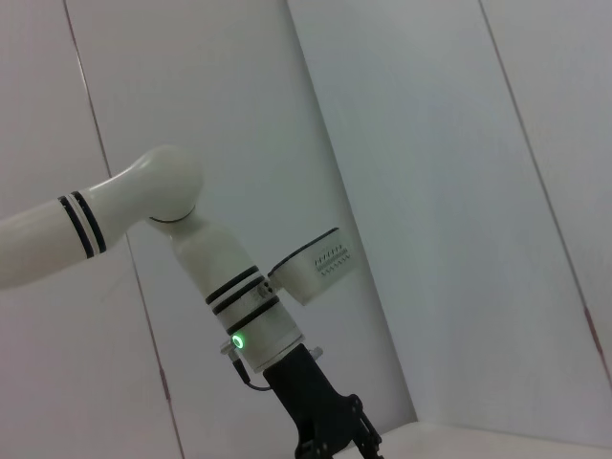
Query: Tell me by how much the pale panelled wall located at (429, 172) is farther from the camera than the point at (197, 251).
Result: It's 264 millimetres farther away.
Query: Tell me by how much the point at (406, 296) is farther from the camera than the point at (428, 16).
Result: It's 170 millimetres farther away.
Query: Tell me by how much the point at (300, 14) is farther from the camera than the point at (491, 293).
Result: It's 272 millimetres farther away.
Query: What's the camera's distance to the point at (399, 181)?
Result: It's roughly 873 millimetres from the lens.
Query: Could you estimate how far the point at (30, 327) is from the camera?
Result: Roughly 769 millimetres.
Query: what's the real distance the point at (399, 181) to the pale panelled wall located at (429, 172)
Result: That's roughly 74 millimetres.
